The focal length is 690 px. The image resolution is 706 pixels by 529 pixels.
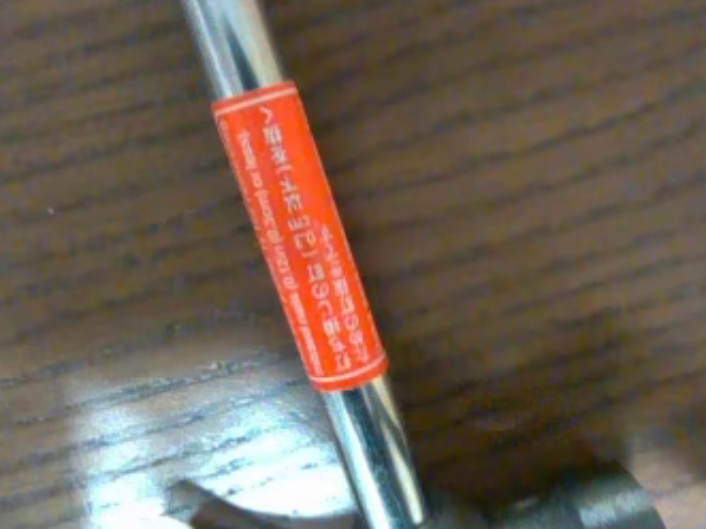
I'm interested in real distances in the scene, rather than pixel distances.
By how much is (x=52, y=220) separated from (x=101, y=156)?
0.035 feet

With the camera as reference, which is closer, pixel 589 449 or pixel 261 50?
pixel 261 50

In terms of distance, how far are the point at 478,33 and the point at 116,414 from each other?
69 mm

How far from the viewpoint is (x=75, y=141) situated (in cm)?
8.5

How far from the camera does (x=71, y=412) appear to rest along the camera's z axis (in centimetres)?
9.2

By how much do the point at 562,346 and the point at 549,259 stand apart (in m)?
0.01

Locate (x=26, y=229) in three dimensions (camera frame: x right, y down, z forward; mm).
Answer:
(-42, -5, 86)

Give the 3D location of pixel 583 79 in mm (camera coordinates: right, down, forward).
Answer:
(29, -23, 88)

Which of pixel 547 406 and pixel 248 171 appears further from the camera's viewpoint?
pixel 547 406

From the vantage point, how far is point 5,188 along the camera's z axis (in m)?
0.09

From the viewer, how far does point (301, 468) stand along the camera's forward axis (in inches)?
3.82

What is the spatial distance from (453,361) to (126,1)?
0.203 ft

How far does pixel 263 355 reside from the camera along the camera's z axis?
0.09 m

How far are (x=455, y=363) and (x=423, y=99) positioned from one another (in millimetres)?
35

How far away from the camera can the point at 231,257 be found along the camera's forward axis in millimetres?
90

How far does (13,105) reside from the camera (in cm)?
8.3

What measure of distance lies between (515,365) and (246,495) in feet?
0.14

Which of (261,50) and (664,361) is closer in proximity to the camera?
(261,50)

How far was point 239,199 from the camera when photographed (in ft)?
0.29

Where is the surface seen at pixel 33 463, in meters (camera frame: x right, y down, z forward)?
(-0.045, 0.028, 0.094)

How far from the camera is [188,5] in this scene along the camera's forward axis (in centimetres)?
7.5
